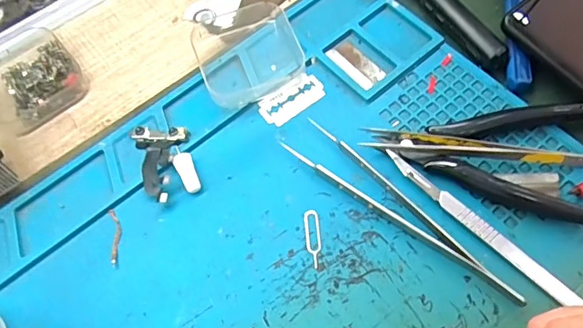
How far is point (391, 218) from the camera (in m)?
0.266
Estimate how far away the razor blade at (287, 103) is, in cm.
30.8
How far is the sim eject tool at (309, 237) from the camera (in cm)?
26.9
